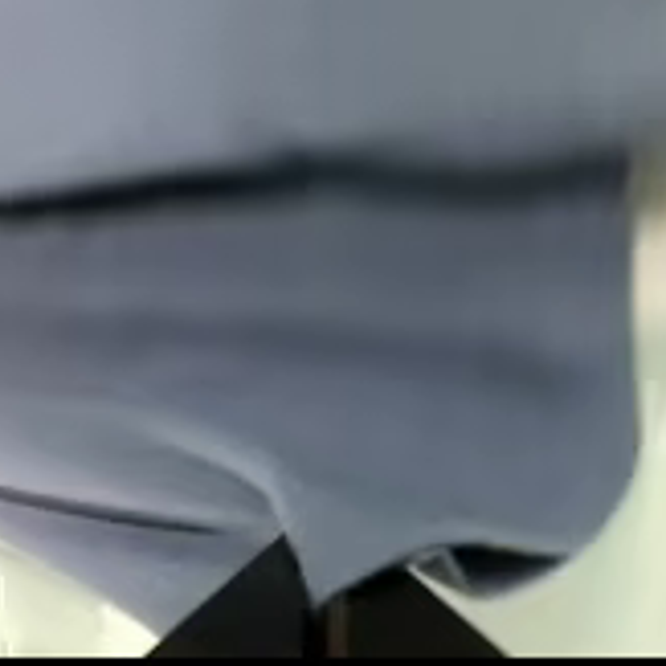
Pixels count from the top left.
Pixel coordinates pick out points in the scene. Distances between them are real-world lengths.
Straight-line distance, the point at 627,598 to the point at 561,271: 0.078 m.
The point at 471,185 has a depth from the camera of 0.215 m.
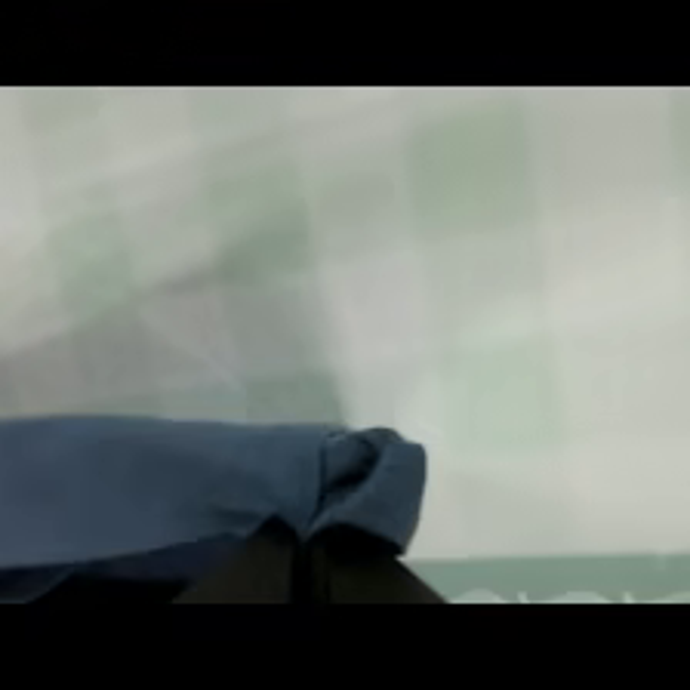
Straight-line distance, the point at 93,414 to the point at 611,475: 0.213 m.
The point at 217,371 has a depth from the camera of 0.292 m.
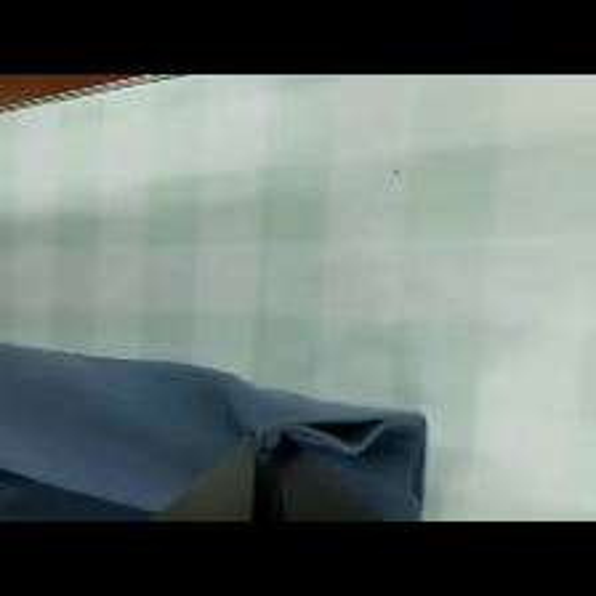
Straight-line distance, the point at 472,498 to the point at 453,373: 0.055 m.
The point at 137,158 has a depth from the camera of 0.362 m.
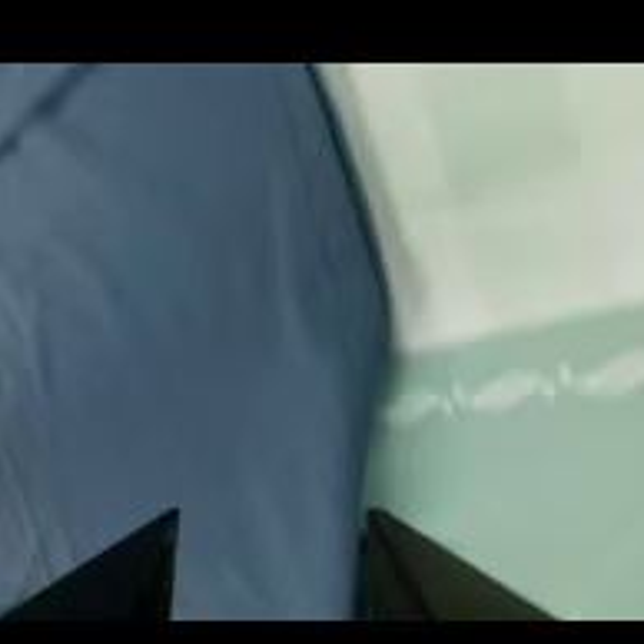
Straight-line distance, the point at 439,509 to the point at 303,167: 0.127 m.
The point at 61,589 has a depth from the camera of 0.134 m.
